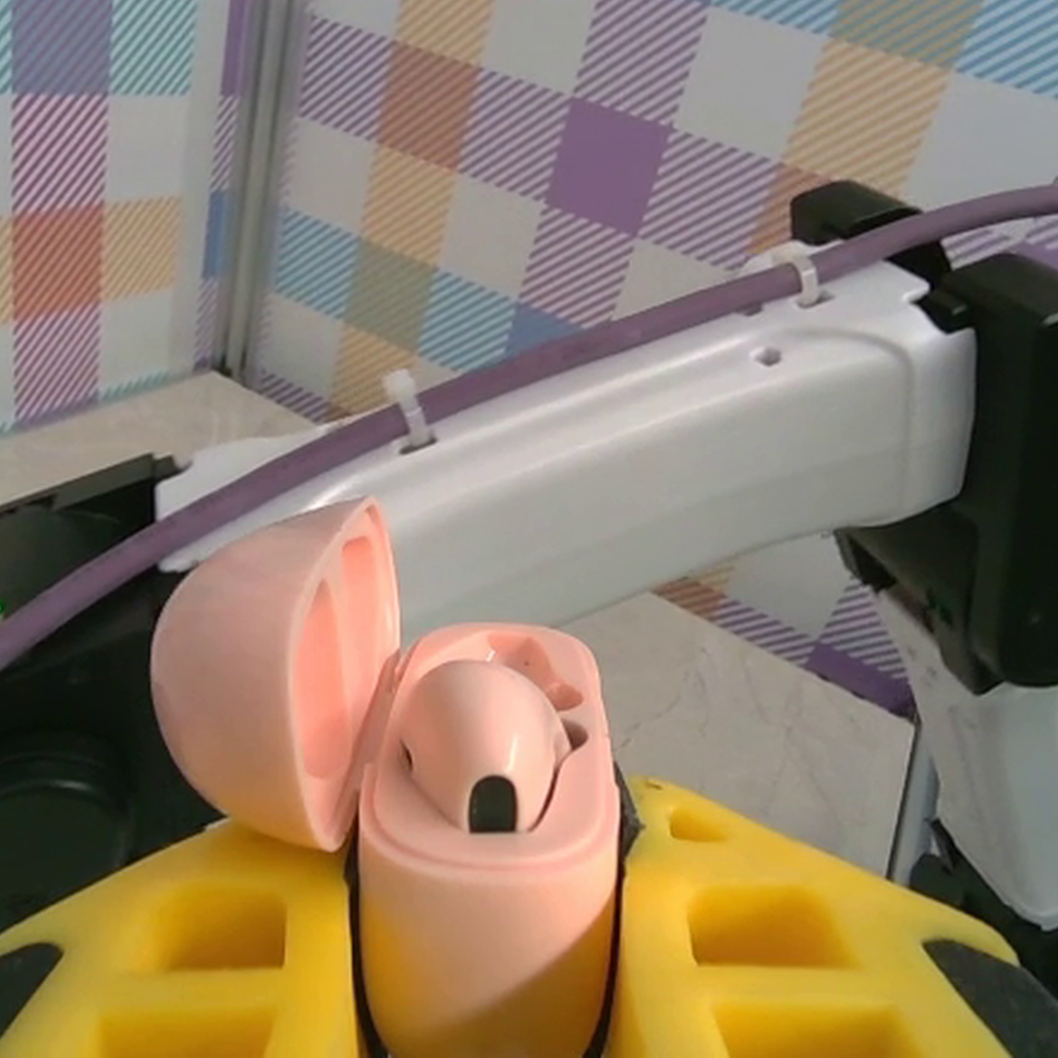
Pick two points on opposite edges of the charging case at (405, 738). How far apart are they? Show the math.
True span ≈ 4.5 cm
Opposite edges: (253, 534), (605, 1006)
Span in pixels = √((605 - 253)² + (1006 - 534)²) = 589 px
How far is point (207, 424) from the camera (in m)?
0.843
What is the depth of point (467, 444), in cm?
19.8
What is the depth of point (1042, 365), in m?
0.188
